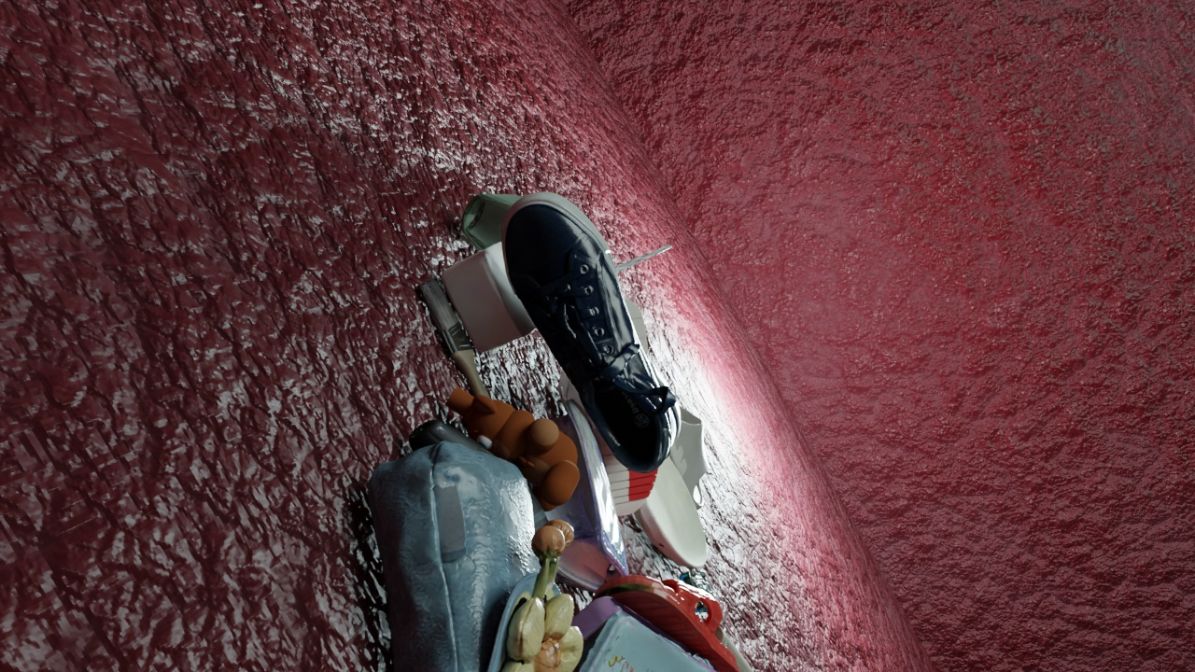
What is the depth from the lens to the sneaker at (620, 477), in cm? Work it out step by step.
Edges: (625, 300), (640, 508)
Actual size across the view ≈ 23.4 cm
Apparent size = √((640 − 625)² + (508 − 300)²) = 209 px
Focal length ≈ 860 px
Depth = focal length × actual size ÷ apparent size = 860 × 23.4 ÷ 209 = 96.3 cm
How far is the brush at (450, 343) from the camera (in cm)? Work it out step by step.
Edges: (425, 281), (483, 395)
Actual size across the view ≈ 11.9 cm
Apparent size = √((483 − 425)² + (395 − 281)²) = 128 px
Depth = focal length × actual size ÷ apparent size = 860 × 11.9 ÷ 128 = 80.0 cm
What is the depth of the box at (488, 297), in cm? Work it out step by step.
Edges: (470, 256), (507, 343)
Actual size across the view ≈ 9.8 cm
Apparent size = √((507 − 470)² + (343 − 256)²) = 95 px
Depth = focal length × actual size ÷ apparent size = 860 × 9.8 ÷ 95 = 88.7 cm
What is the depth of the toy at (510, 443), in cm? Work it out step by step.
Edges: (455, 388), (567, 501)
Actual size across the view ≈ 13.4 cm
Apparent size = √((567 − 455)² + (501 − 388)²) = 159 px
Depth = focal length × actual size ÷ apparent size = 860 × 13.4 ÷ 159 = 72.5 cm
